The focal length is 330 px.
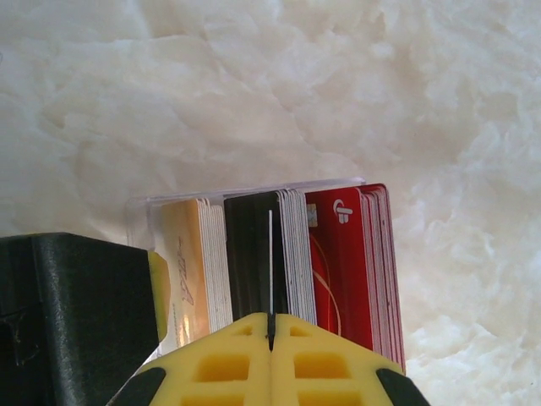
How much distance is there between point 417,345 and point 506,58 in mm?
226

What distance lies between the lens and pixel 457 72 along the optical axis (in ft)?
0.795

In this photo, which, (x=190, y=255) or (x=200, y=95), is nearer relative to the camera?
(x=190, y=255)

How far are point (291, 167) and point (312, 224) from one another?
0.066m

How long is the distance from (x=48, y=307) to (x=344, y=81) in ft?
0.673

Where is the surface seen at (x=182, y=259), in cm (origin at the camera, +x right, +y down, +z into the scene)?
(-4.4, 2.6, 16.6)

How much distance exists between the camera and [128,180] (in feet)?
0.631

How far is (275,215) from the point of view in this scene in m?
0.140

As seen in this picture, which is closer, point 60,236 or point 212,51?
point 60,236

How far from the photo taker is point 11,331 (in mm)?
88

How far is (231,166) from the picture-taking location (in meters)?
0.205

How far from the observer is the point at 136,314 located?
117mm

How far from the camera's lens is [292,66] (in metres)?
0.215

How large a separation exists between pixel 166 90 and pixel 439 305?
232 millimetres

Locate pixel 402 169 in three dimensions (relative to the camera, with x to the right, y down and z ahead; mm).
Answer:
(92, -26, 231)

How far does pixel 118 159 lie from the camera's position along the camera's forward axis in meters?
0.191

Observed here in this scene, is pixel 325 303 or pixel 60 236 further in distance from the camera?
pixel 325 303

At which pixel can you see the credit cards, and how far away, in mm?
(338, 262), 149 mm
